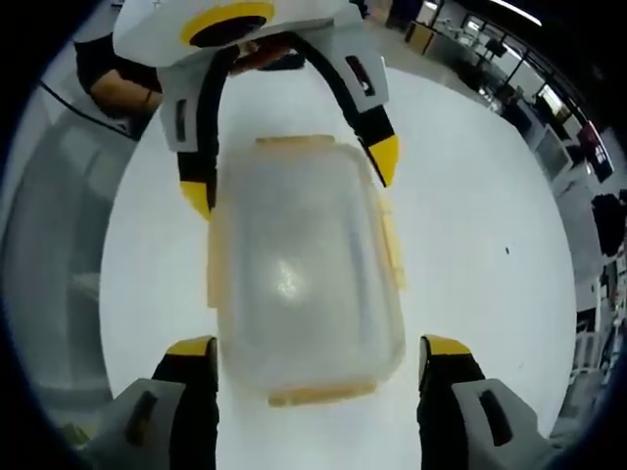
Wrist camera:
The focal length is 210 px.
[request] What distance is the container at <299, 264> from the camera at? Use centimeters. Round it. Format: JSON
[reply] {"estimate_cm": 17}
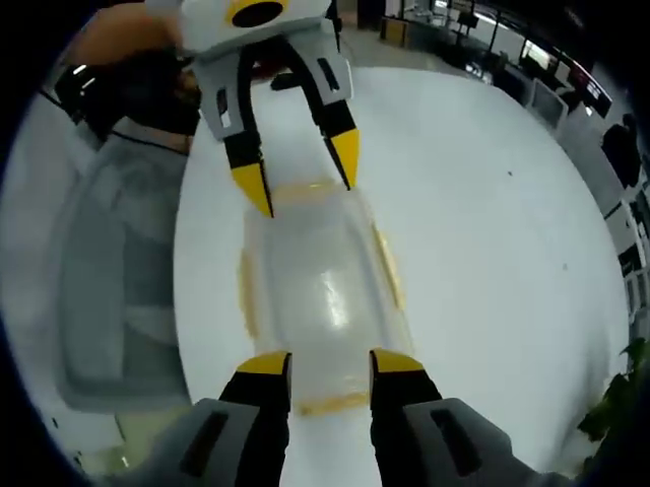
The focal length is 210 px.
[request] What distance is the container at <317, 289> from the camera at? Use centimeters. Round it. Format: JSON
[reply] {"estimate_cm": 22}
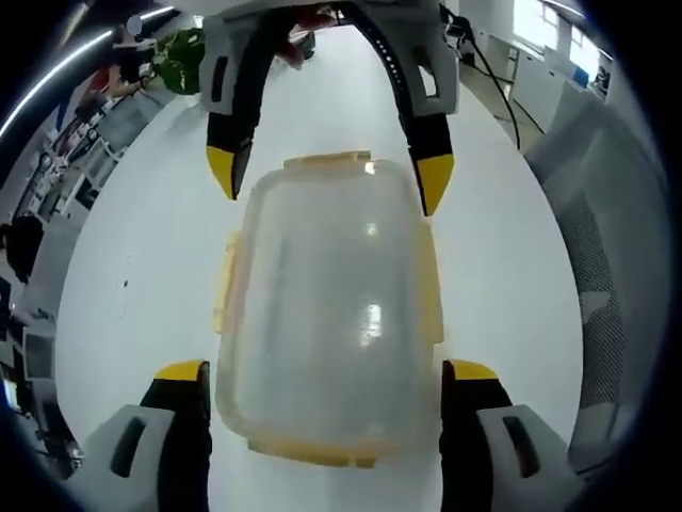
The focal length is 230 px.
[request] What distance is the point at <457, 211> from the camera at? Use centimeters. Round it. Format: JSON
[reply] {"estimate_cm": 19}
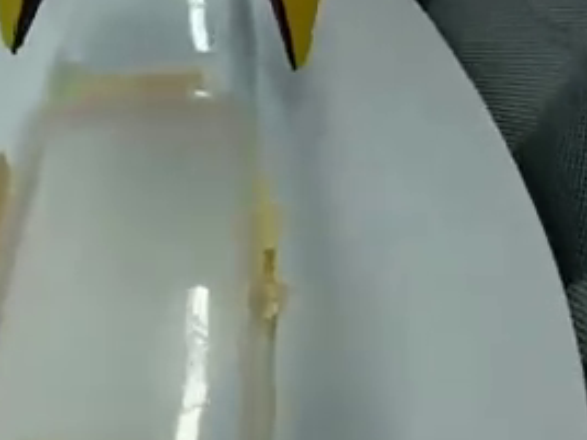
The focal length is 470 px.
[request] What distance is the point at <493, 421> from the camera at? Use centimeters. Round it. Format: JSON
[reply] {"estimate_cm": 15}
